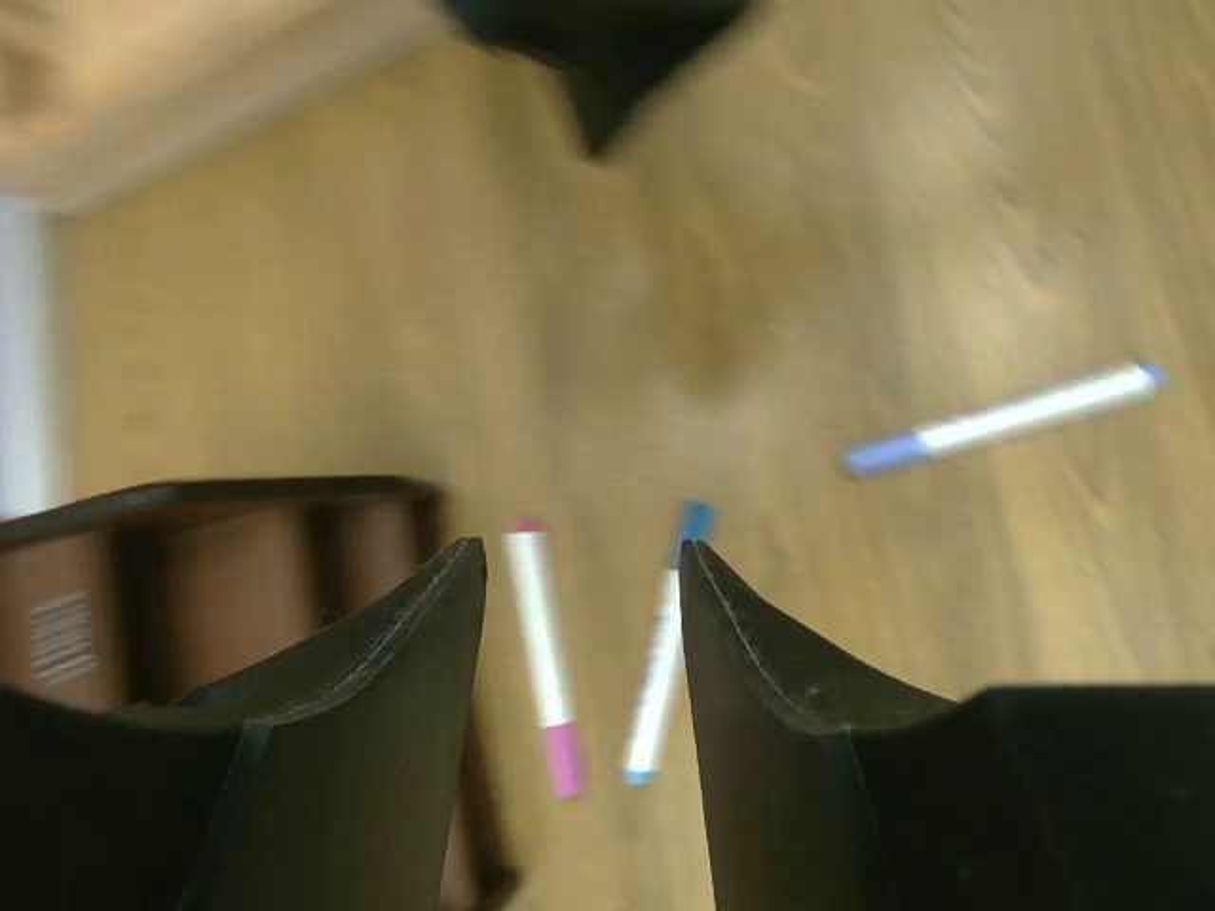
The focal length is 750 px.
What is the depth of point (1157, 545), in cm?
29.5
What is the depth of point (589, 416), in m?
0.364
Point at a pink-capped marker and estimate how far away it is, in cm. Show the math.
Pixel: (524, 541)
Edges: (521, 518), (568, 795)
Span in the image = sqrt((568 - 521)**2 + (795 - 518)**2) = 281 px
Physical span ~ 13.0 cm
Distance = focal length * physical span / span in the image = 750 * 13.0 / 281 = 34.7 cm
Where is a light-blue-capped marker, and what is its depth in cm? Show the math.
Pixel: (1107, 390)
Edges: (846, 469), (1164, 372)
Span in the image = sqrt((1164 - 846)**2 + (469 - 372)**2) = 332 px
Physical span ~ 13.3 cm
Distance = focal length * physical span / span in the image = 750 * 13.3 / 332 = 30.0 cm
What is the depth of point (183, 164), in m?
0.432
